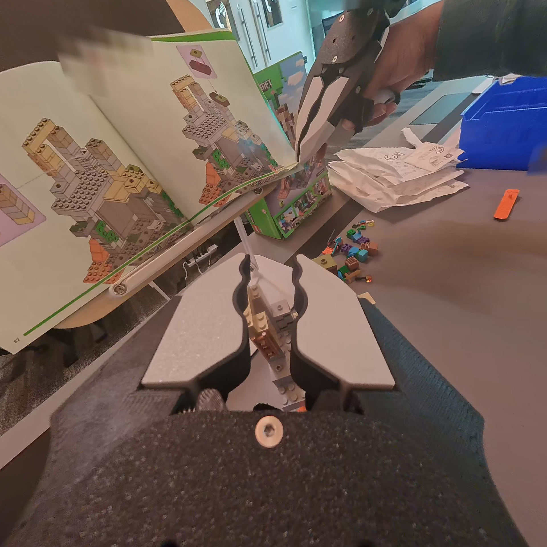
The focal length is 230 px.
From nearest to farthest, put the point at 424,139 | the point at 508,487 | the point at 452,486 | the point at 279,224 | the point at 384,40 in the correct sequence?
the point at 452,486
the point at 508,487
the point at 384,40
the point at 279,224
the point at 424,139

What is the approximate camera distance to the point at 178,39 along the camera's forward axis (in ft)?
0.790

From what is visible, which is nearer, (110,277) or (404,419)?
(404,419)

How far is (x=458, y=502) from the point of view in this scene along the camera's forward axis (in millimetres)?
40

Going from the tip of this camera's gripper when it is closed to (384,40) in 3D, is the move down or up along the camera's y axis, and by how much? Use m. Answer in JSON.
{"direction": "up", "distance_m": 0.218}

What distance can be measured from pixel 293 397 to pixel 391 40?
35.8 centimetres

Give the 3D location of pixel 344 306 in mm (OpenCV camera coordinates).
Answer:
(28, 13, 89)

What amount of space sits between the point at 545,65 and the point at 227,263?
0.356 meters

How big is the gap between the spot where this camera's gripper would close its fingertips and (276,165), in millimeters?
198

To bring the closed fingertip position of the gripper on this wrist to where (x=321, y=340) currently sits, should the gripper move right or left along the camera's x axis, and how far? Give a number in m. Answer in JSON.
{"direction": "right", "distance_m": 0.017}

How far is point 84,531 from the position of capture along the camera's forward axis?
3.6 cm

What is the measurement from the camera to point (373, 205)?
1.443ft

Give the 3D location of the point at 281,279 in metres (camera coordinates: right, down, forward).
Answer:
(0.014, 0.010, 0.407)

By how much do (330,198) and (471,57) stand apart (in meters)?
0.320

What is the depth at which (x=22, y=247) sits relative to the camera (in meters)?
0.195

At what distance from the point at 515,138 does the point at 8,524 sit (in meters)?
0.901

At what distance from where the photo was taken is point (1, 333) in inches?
7.60

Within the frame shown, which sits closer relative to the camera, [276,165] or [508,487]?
[508,487]

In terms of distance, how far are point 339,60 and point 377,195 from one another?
9.65 inches

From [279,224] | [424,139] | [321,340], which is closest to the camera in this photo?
[321,340]

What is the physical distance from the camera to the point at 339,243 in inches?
16.22

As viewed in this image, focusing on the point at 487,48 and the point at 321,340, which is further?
the point at 487,48

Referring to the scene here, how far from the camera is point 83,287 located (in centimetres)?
21.6

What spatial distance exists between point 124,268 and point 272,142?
23.2 cm

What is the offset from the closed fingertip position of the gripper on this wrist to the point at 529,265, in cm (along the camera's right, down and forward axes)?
(32.8, -0.1, 14.9)

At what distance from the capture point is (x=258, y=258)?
0.468 metres

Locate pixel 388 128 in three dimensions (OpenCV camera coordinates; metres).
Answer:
(0.374, -0.474, 0.748)
